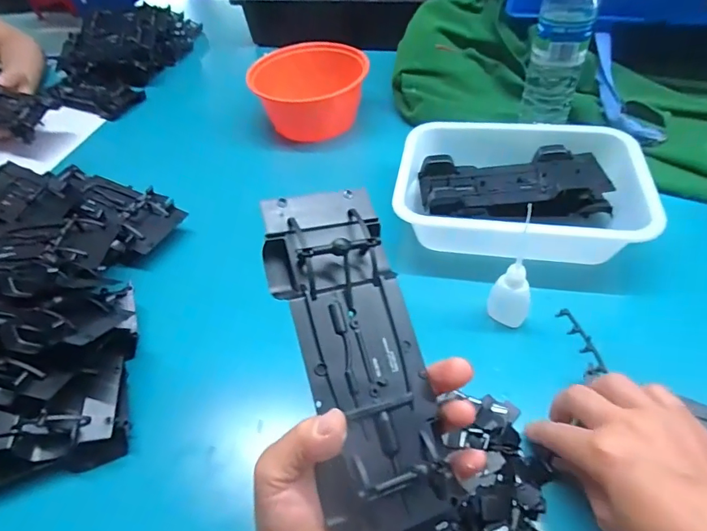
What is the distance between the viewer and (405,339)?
26.2 cm

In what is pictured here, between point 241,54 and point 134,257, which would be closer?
point 134,257

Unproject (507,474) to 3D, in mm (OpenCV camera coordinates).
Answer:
(105, 143, 307)

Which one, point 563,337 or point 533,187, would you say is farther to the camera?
point 533,187

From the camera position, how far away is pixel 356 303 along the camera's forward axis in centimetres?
26.1

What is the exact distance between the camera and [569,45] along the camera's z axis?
1.642 feet

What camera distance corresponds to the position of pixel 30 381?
33.1cm

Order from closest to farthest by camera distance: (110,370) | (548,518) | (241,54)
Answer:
1. (548,518)
2. (110,370)
3. (241,54)

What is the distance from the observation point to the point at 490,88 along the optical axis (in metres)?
0.649

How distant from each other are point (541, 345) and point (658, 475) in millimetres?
169

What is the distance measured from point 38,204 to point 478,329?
0.505m

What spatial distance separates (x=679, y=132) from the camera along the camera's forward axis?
56.3 centimetres

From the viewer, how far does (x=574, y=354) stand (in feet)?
1.271

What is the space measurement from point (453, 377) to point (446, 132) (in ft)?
1.161

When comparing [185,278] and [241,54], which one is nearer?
[185,278]

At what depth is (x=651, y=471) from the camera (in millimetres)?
240

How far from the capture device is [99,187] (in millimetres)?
550

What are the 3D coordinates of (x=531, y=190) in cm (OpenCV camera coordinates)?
(19.0, -8.0, 47.6)

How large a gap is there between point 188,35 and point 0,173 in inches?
19.63

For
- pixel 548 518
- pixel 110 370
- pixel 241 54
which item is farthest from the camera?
pixel 241 54

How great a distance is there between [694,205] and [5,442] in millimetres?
674

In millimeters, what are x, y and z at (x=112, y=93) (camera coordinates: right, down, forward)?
(-398, -284, 739)

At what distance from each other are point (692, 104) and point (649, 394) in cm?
51.4
